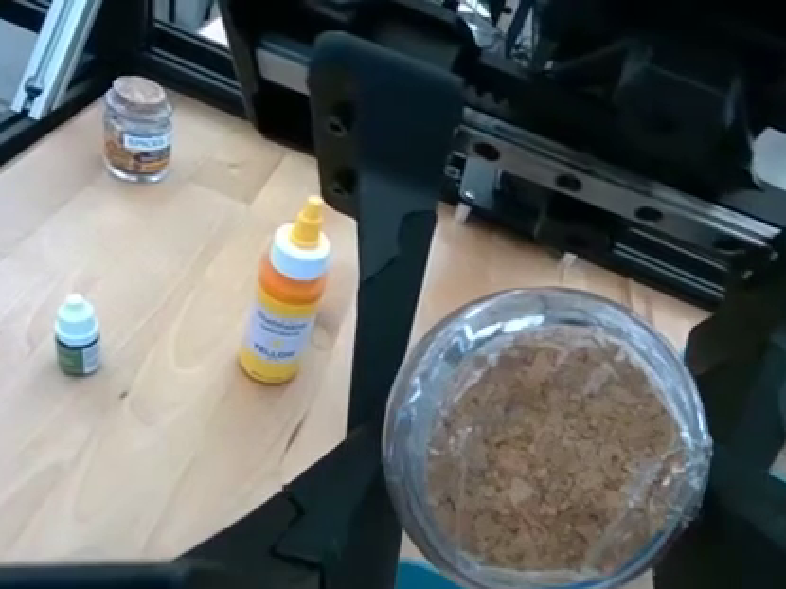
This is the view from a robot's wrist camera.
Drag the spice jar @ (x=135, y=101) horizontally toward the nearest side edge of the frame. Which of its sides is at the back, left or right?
Right
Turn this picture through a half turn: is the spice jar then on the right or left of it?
Right
